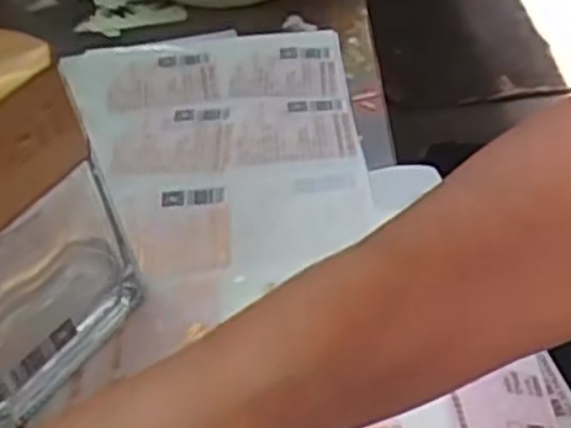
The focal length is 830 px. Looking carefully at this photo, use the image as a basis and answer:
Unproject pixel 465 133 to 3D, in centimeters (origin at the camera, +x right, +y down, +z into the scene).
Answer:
(36.3, -16.0, 165.2)

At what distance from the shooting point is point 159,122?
52.2 centimetres

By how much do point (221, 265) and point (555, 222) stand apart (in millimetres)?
211

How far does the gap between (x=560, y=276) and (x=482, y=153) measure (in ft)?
0.176

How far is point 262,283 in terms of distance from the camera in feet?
1.396

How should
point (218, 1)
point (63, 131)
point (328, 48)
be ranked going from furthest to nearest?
point (218, 1), point (328, 48), point (63, 131)

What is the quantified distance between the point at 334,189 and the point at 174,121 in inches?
4.56

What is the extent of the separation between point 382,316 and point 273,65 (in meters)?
0.369

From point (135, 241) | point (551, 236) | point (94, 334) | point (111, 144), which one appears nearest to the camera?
point (551, 236)

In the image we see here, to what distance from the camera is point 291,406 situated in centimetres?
20.6

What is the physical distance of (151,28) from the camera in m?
0.618

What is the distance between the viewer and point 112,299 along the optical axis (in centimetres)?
41.7

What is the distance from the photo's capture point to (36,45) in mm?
335

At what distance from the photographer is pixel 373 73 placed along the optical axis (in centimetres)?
55.6

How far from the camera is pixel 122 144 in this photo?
50.4cm

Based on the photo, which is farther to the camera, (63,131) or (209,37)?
(209,37)

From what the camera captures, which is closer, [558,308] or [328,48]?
[558,308]

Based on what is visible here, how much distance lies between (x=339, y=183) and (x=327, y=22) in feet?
0.631

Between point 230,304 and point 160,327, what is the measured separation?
0.036m

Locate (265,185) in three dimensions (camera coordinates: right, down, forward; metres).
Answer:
(-0.010, -0.015, 0.475)

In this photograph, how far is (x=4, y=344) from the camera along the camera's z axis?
373mm

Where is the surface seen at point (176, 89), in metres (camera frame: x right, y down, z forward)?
(-0.068, -0.079, 0.553)

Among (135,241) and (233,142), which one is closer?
(135,241)
